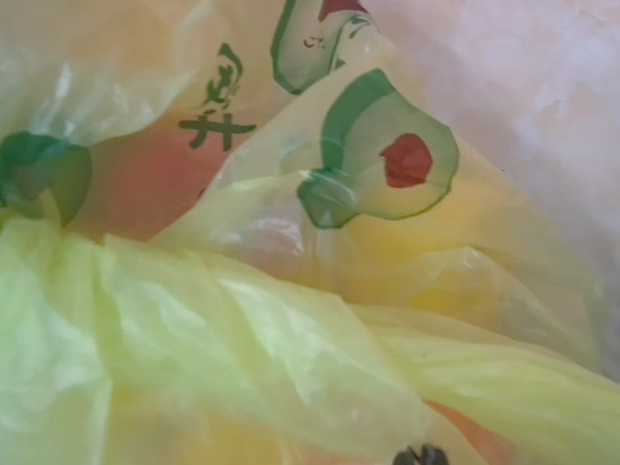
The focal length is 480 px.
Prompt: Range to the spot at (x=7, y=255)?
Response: 4.5 in

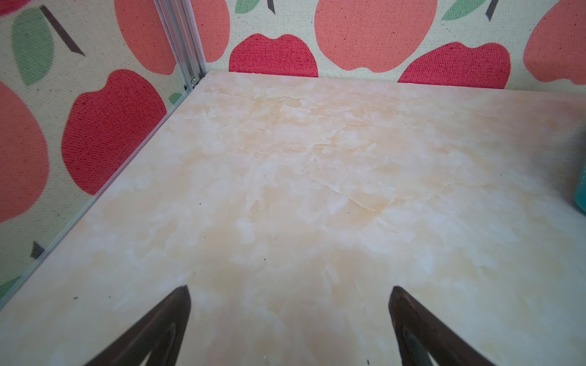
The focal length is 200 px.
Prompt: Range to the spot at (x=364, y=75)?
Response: 15.3 in

